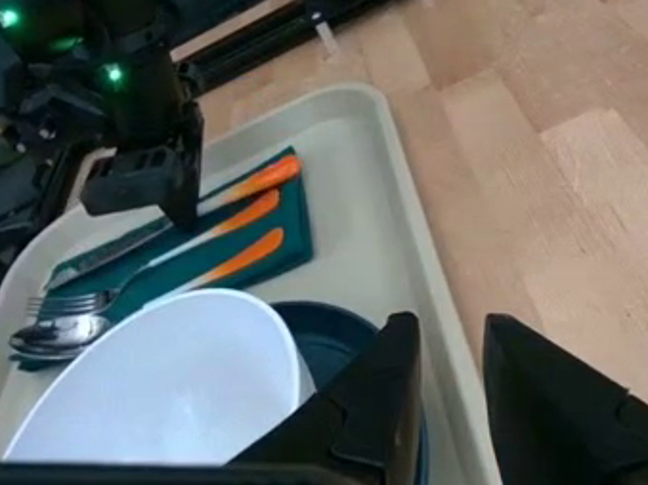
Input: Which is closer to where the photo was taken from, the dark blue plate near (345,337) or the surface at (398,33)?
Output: The dark blue plate near (345,337)
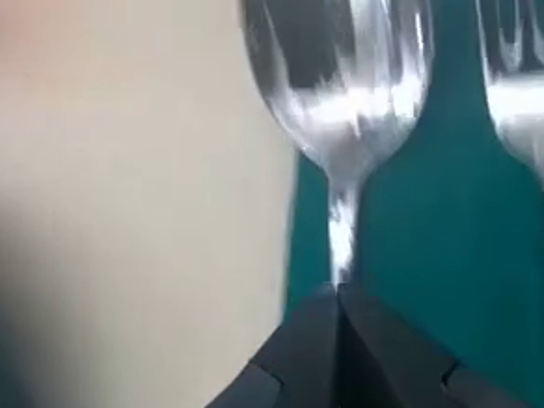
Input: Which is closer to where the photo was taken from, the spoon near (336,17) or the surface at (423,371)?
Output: The surface at (423,371)
